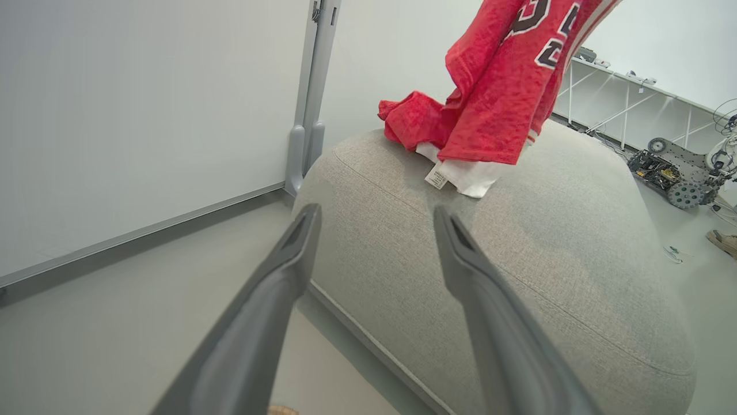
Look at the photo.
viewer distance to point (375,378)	0.483 meters.
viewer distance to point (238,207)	0.731 meters.
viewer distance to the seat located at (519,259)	0.313 meters.
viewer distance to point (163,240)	0.584 meters.
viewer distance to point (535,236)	0.334 meters.
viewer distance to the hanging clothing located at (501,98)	0.259 meters.
